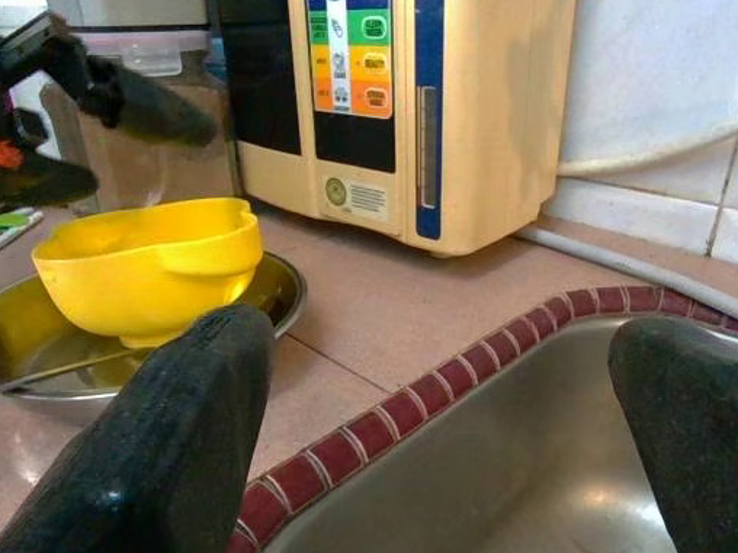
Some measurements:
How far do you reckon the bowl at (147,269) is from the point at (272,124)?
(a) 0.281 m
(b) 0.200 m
(b) 0.200 m

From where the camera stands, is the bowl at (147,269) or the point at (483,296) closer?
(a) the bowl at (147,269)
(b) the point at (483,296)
(a) the bowl at (147,269)

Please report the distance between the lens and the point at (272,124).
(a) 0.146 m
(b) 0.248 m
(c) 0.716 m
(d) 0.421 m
(d) 0.421 m

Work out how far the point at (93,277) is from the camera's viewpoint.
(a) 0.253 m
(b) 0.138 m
(a) 0.253 m

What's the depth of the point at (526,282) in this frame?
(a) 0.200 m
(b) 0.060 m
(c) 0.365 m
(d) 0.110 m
(c) 0.365 m

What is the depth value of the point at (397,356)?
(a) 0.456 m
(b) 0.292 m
(b) 0.292 m

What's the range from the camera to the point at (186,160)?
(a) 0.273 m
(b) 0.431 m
(b) 0.431 m

